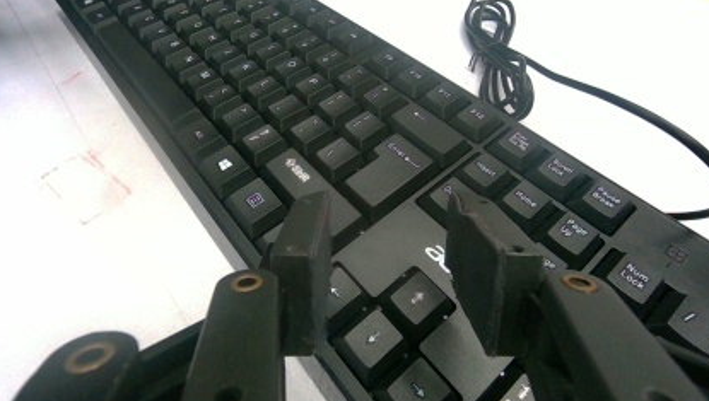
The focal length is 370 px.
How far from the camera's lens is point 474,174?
0.470ft

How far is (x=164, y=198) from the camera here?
6.61 inches

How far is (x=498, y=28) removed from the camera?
0.237 metres

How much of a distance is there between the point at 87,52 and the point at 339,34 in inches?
6.50

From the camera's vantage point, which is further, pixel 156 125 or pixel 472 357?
pixel 156 125

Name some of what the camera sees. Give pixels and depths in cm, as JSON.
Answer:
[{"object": "arrow keys", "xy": [397, 313], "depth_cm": 11.7}]

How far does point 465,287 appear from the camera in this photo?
0.283 ft

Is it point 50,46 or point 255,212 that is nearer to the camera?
point 255,212

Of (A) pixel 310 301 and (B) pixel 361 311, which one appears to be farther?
(B) pixel 361 311

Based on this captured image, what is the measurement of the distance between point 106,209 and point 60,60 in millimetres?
137

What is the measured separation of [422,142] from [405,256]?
0.052 metres

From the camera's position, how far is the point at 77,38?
24.7 centimetres

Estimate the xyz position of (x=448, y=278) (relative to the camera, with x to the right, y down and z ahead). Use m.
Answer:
(0.032, 0.026, 0.125)

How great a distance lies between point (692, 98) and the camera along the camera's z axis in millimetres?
206

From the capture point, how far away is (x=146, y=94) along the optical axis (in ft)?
0.608

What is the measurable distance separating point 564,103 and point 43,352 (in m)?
0.259

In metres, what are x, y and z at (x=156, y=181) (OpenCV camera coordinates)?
(-0.093, -0.009, 0.174)

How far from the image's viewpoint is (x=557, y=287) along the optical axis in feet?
0.213
